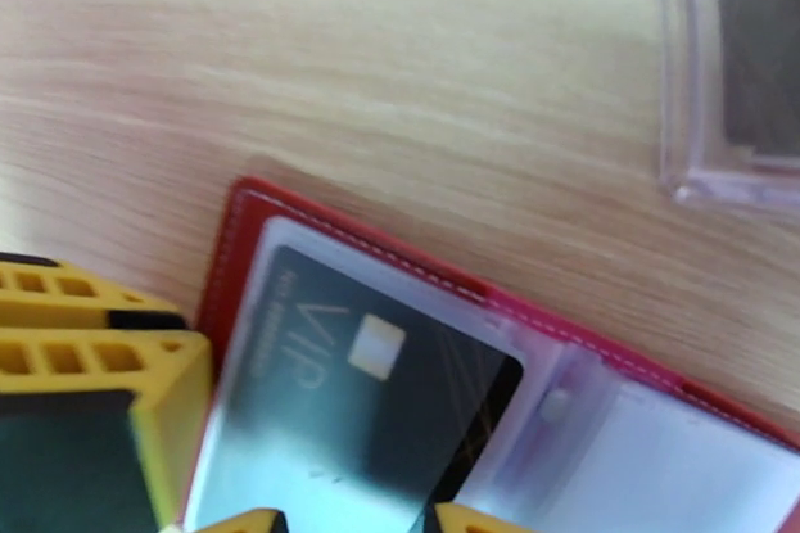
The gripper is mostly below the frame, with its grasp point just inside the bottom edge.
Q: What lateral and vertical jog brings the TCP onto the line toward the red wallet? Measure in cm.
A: Move 0.5 centimeters right and 1.8 centimeters up.
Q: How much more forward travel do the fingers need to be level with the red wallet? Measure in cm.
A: Estimated 2.2 centimeters.
